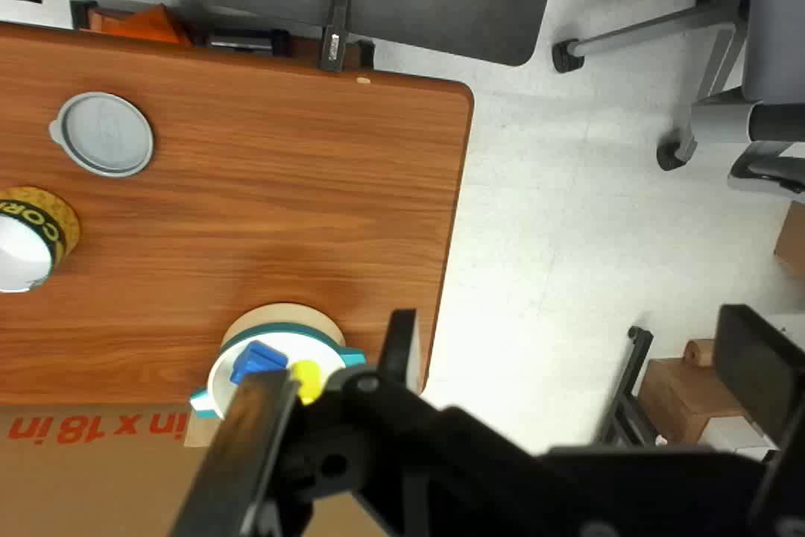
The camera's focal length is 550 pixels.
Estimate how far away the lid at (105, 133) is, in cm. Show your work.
Physical span ≈ 6.3 cm
Edges: (82, 167), (127, 102)
Span in the image = sqrt((127 - 82)^2 + (167 - 102)^2) = 79 px
Distance from the camera = focal length * physical span / span in the image = 550 * 6.3 / 79 = 43.9 cm
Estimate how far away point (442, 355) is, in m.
1.42
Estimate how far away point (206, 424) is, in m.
0.57
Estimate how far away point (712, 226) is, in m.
1.39
